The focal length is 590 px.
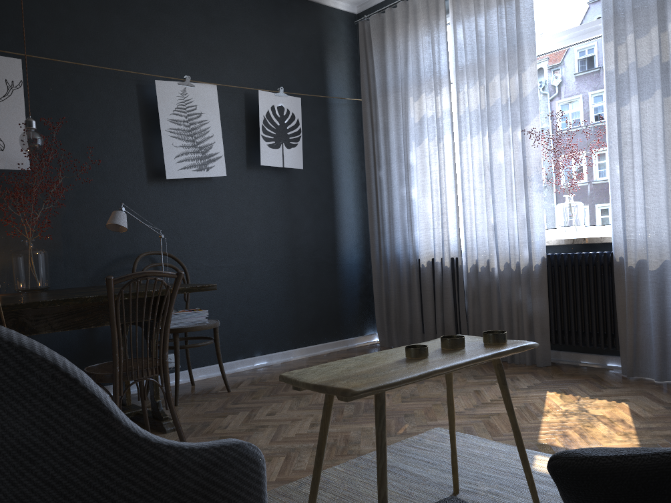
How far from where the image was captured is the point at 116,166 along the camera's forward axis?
3.86m

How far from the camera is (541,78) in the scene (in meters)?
4.25

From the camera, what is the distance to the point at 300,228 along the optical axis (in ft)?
15.8

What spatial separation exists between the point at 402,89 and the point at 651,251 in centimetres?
226

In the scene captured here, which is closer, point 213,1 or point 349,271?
point 213,1

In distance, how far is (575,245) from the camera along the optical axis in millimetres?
3888

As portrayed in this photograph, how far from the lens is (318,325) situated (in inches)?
193

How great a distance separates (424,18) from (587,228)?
199 cm

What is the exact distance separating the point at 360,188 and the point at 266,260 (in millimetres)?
1204

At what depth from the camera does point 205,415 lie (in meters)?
3.20

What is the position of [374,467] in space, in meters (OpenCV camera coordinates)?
(0.15, 0.84, 2.28)

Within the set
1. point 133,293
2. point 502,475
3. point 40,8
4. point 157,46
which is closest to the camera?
point 502,475

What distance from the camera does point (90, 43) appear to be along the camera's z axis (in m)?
3.78

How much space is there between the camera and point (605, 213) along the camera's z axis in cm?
394

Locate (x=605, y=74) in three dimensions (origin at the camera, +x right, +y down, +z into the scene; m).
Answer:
(1.60, -1.05, 3.52)

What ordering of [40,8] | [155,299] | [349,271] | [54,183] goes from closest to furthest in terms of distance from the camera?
[155,299]
[54,183]
[40,8]
[349,271]

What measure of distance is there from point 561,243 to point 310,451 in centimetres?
230

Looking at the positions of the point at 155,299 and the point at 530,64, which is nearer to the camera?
the point at 155,299

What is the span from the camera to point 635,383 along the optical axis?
10.9 feet

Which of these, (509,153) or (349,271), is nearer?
(509,153)

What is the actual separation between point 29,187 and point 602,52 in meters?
3.71

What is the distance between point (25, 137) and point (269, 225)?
2.02 m

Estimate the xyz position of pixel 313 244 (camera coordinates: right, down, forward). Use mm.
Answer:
(-183, -58, 4910)
